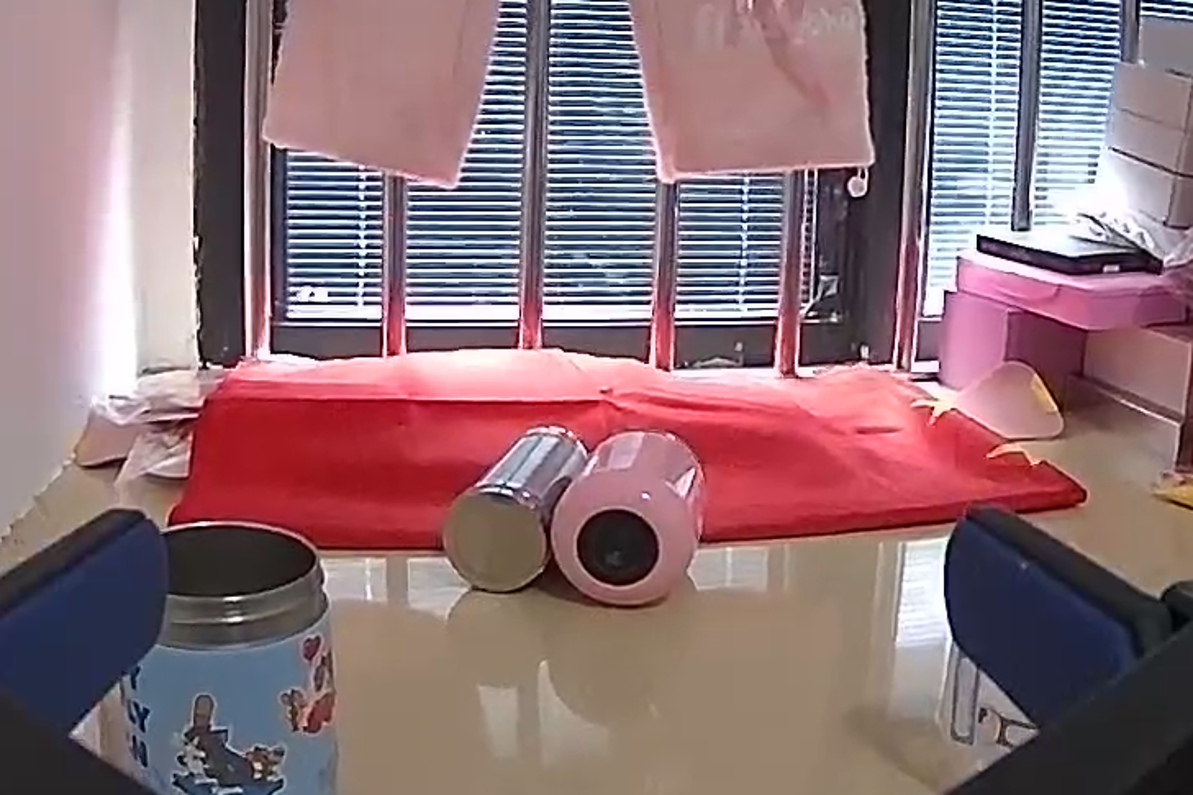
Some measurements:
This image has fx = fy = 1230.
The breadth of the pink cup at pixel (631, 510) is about 0.08 m.
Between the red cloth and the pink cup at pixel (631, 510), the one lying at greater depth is the red cloth.
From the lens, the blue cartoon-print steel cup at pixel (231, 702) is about 0.39 m away.
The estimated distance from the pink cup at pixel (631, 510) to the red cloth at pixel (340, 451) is 0.29 m.
